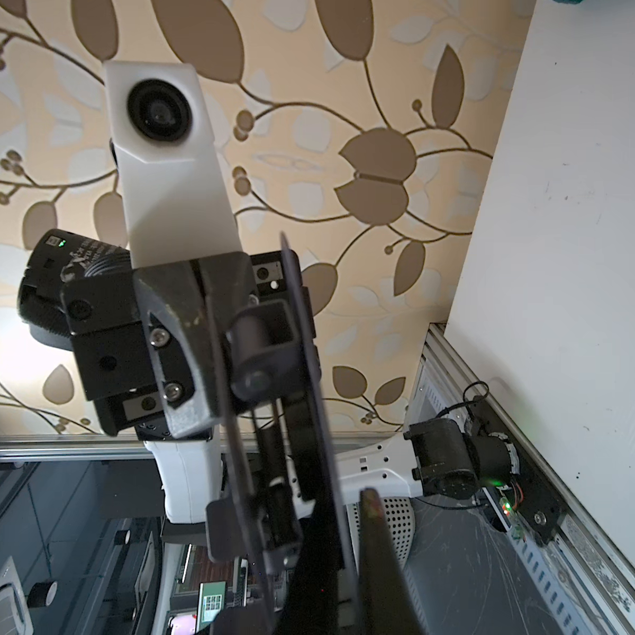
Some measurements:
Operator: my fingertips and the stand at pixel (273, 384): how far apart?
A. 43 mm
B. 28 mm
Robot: A
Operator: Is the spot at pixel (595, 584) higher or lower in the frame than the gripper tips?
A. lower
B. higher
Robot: A
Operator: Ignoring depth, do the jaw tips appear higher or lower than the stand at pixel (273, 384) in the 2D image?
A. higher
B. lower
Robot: B
